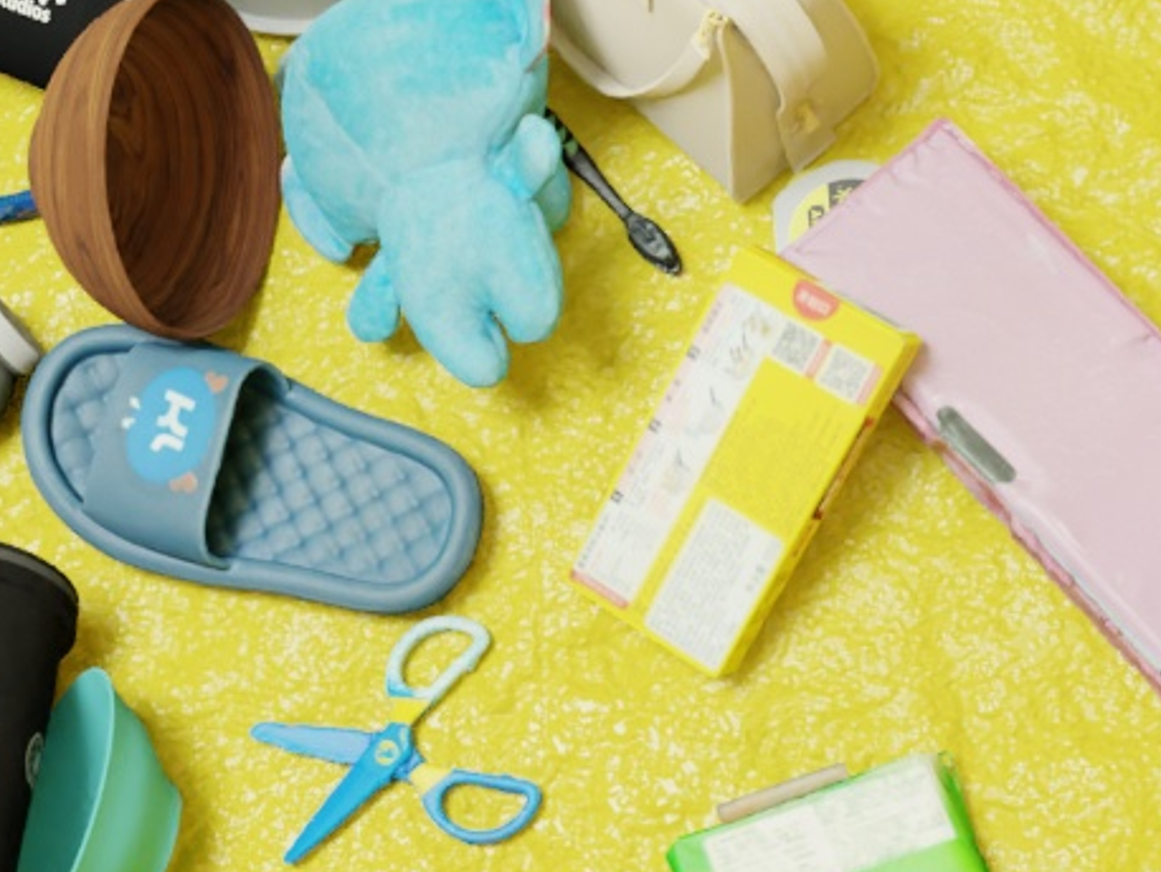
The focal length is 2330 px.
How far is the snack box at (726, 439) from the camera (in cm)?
89.4
